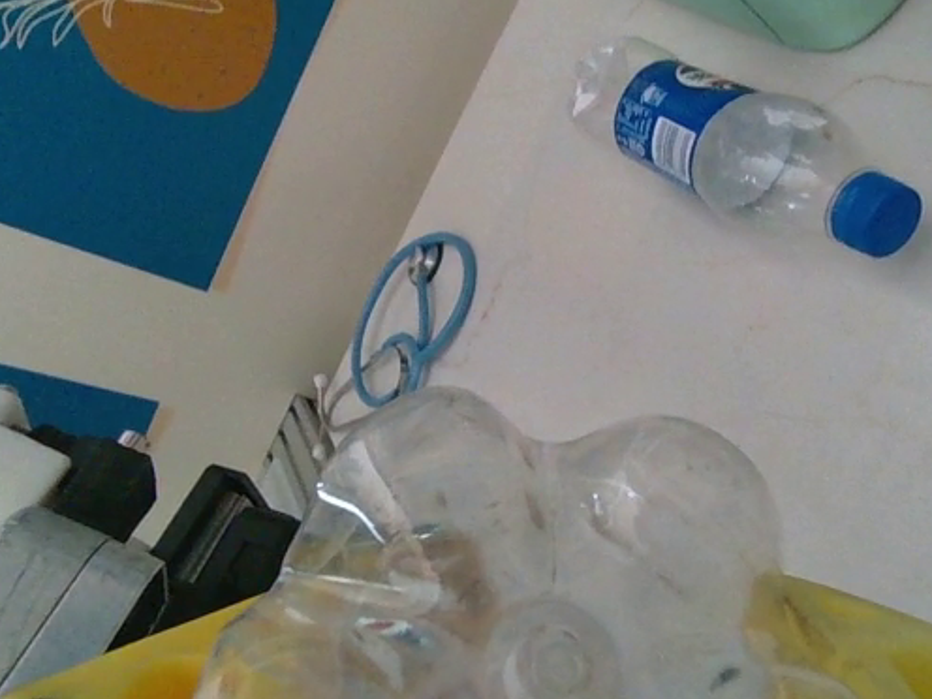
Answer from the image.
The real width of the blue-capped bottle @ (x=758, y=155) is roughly 0.059 m.
